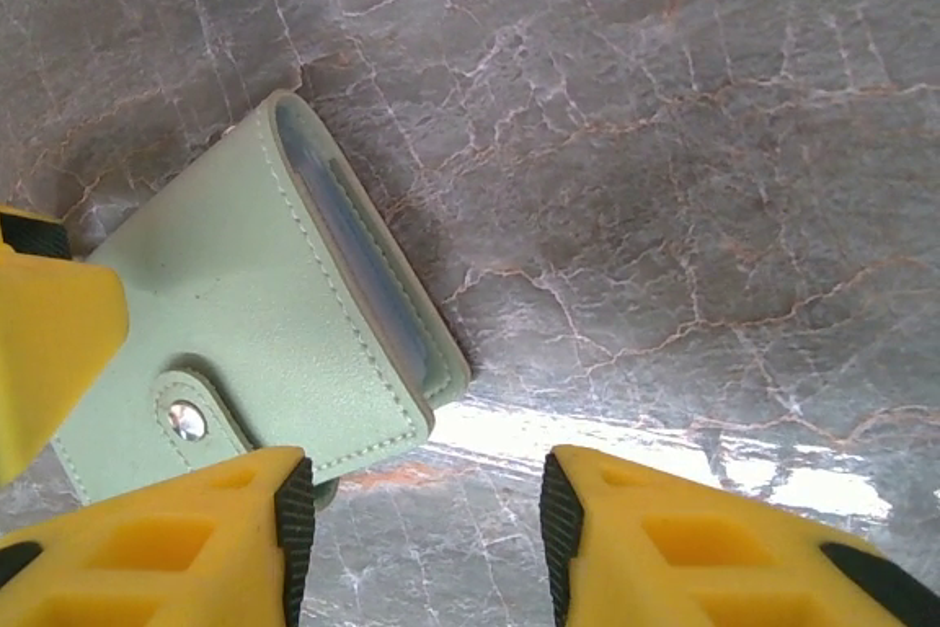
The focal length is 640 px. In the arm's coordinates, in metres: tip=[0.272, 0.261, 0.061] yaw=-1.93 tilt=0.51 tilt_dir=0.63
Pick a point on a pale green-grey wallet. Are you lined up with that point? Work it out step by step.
Pale green-grey wallet: at (289, 327)
Spot straight below the gripper: (517, 367)
Offset right in the picture ≈ -0.040 m
Offset up in the picture ≈ 0.010 m
Picture right, in the arm's axes = (cos(yaw), sin(yaw)) = (cos(-1.93), sin(-1.93)) = (-0.352, -0.936)
Picture up, in the arm's axes = (-sin(yaw), cos(yaw)) = (0.936, -0.352)
Move = offset right * picture right + offset up * picture up = -0.040 * (-0.352, -0.936) + 0.010 * (0.936, -0.352) = (0.023, 0.034) m
Target = tip + move = (0.272, 0.261) + (0.023, 0.034) = (0.295, 0.295) m
Length of the move = sqrt(0.023^2 + 0.034^2) = 0.041 m
Lined up (within 0.02 m)? 0.041 >= 0.02, so no
